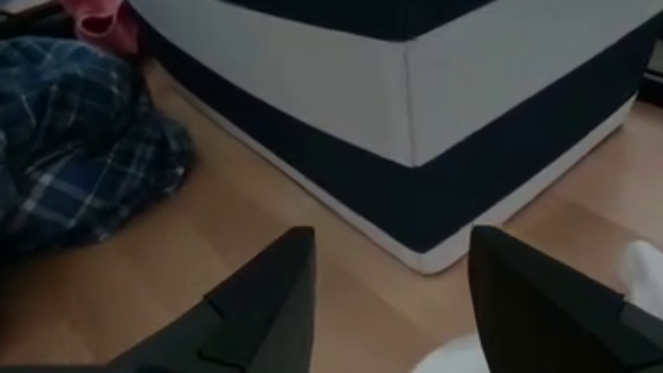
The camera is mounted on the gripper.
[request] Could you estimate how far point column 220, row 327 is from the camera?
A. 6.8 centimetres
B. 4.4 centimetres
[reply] A
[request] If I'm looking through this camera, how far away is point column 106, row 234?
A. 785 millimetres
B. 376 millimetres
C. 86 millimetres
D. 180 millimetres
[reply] B
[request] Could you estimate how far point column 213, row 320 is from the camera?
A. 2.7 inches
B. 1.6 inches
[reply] A
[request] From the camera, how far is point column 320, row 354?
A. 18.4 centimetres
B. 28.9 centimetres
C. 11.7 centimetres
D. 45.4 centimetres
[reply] B
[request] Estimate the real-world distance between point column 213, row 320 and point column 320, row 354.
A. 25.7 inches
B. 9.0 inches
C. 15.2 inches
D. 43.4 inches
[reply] B
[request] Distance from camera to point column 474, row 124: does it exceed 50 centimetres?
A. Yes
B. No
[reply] B
